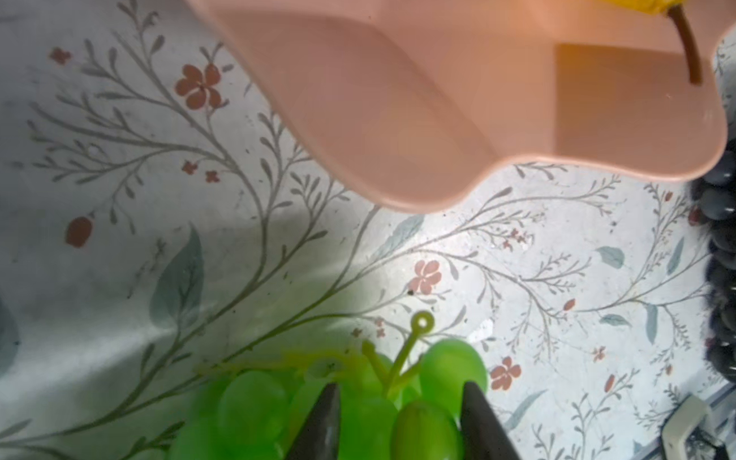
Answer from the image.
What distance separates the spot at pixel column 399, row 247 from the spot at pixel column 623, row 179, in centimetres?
13.1 centimeters
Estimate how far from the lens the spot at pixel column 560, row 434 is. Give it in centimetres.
22.4 centimeters
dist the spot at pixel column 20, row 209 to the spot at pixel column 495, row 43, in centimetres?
13.9 centimeters
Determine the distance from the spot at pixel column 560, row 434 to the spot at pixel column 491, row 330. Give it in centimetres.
9.4 centimeters
